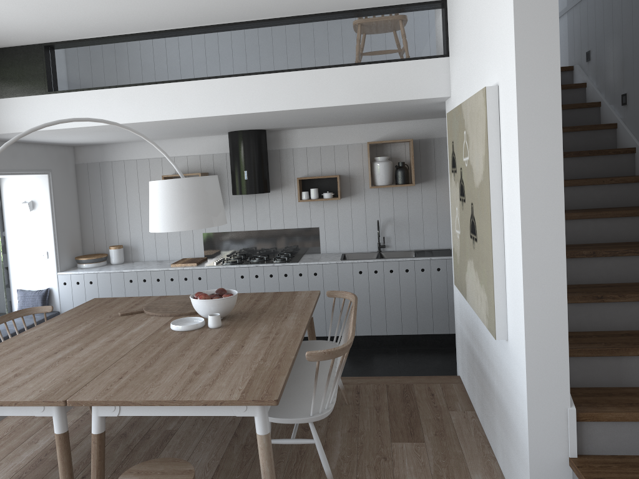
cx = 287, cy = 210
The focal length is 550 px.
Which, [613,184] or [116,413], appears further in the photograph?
[613,184]

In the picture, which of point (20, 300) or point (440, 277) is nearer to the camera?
point (440, 277)

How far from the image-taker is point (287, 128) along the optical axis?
5971 mm

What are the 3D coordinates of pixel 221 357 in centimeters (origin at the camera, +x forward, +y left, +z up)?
(283, 34, -76)

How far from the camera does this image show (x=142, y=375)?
2640 mm

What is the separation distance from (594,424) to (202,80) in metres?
3.36

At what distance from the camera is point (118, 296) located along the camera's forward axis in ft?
19.5

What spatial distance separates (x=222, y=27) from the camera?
13.9 feet

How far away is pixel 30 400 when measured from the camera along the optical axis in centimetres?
242

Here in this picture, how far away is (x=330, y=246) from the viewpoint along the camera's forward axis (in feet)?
20.2

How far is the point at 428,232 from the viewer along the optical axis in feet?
19.6

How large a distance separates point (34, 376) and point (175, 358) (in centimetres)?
69

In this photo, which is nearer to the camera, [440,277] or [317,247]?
[440,277]

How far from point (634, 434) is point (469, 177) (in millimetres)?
1454

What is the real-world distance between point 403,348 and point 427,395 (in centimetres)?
148

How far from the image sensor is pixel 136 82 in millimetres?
4438

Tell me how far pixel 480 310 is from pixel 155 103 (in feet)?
9.37

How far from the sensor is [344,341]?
346 cm

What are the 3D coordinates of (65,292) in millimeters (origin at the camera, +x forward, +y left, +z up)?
(6032, 2431, -907)

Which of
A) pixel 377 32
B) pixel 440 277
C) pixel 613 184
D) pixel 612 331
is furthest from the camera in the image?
pixel 440 277

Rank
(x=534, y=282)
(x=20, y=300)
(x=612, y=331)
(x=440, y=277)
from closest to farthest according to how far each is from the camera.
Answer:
(x=534, y=282), (x=612, y=331), (x=440, y=277), (x=20, y=300)

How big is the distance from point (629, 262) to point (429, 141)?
3.05 m

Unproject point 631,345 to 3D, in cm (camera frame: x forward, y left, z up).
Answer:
(261, -163, -64)
